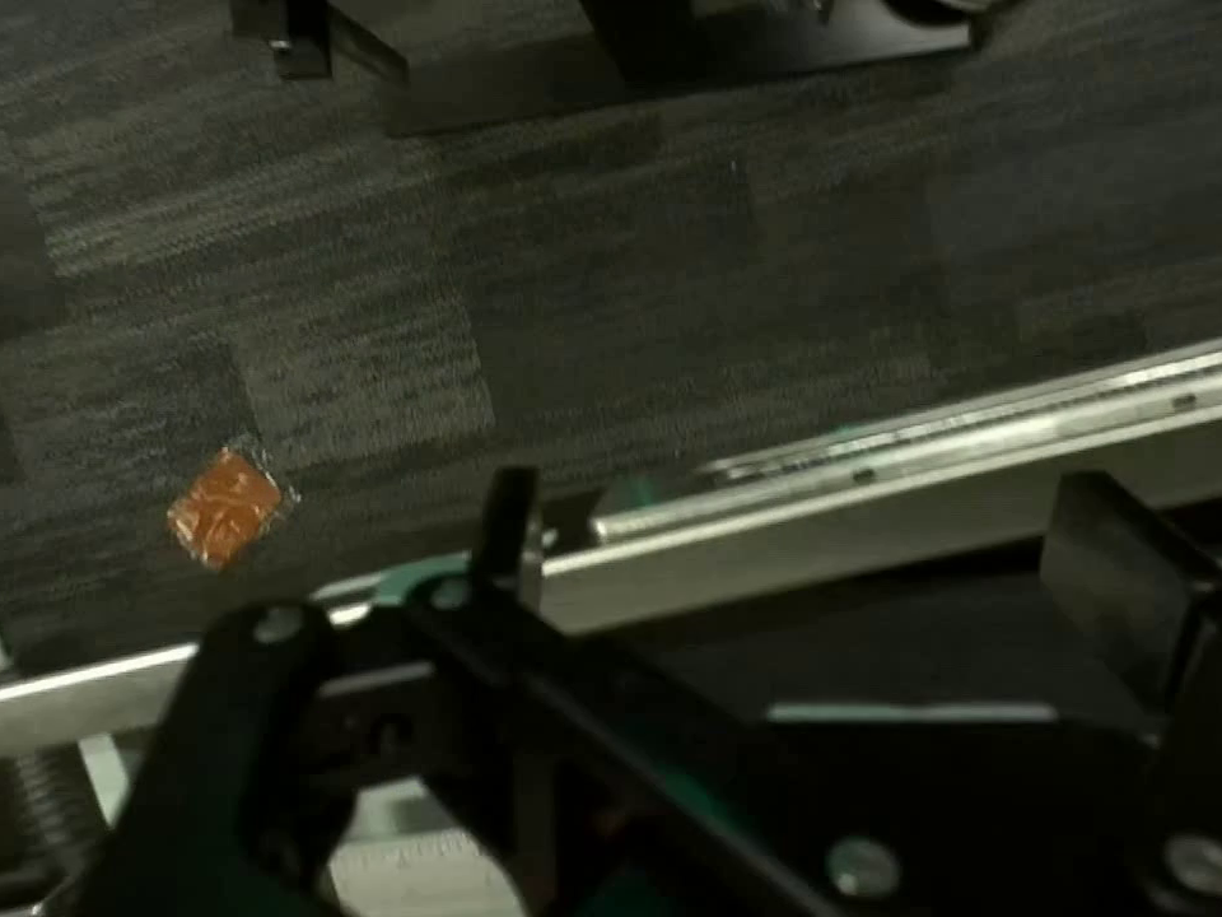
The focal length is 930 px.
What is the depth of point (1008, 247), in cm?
117.1
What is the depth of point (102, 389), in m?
1.331
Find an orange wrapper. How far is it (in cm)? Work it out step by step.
Location: (225, 507)
Opposite edges: (200, 473), (260, 538)
Span in pixels = sqrt((260 - 200)**2 + (538 - 473)**2) = 88 px
Actual span ~ 12.7 cm
Depth = focal length * actual span / span in pixels = 930 * 12.7 / 88 = 134.2 cm
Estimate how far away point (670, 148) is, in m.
1.196
